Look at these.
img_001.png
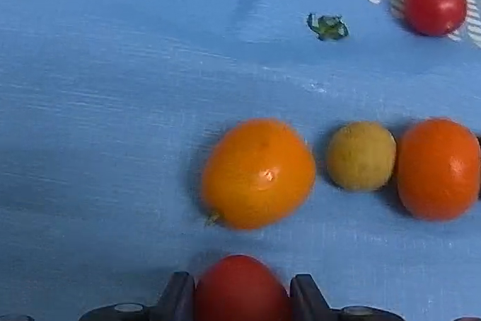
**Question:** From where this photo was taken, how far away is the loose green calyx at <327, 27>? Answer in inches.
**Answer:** That's 9.2 inches.

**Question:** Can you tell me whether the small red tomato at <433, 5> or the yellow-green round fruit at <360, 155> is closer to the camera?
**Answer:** The yellow-green round fruit sits closer.

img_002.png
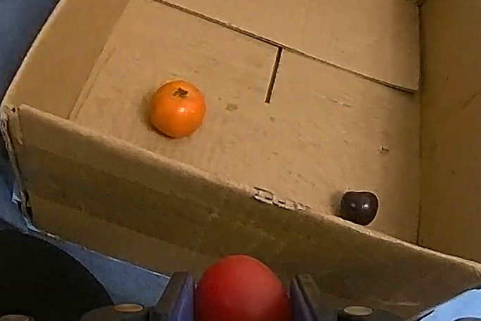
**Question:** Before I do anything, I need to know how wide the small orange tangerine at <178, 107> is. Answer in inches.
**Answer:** About 1.7 inches, judging by the image.

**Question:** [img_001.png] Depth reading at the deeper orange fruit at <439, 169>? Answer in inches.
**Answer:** 7.2 inches.

